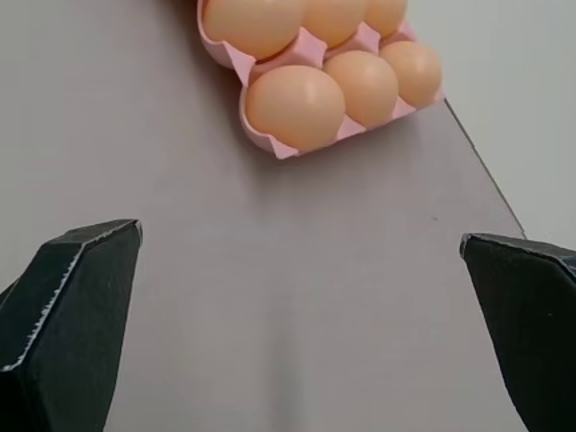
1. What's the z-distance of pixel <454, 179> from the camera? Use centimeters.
That's 33 centimeters.
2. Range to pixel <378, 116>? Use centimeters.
Roughly 26 centimeters from the viewpoint.
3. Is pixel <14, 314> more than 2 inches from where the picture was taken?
Yes.
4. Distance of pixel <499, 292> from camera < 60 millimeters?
No.
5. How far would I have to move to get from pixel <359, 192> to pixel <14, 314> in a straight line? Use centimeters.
23 centimeters
